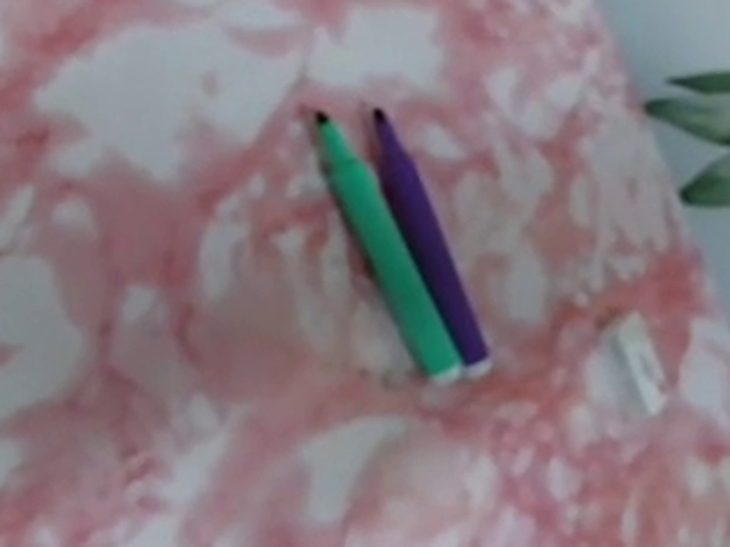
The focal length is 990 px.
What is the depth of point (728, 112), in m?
0.716
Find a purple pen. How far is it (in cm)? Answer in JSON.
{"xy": [432, 237], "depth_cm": 42.3}
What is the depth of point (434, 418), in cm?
41.0
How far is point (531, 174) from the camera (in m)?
0.529
